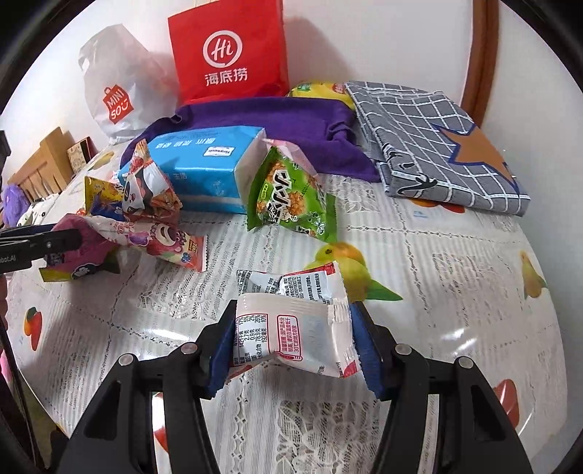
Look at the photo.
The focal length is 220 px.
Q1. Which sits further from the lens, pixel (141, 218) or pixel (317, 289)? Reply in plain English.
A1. It would be pixel (141, 218).

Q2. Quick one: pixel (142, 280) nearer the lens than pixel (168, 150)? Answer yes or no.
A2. Yes

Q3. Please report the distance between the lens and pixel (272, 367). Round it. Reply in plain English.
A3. It's roughly 0.12 m from the lens.

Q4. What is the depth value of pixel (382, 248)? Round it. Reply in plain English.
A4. Maybe 0.18 m.

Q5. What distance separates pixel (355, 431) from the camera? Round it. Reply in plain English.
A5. 0.10 m.

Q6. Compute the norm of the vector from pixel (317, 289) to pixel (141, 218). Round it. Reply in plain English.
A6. Approximately 0.15 m.

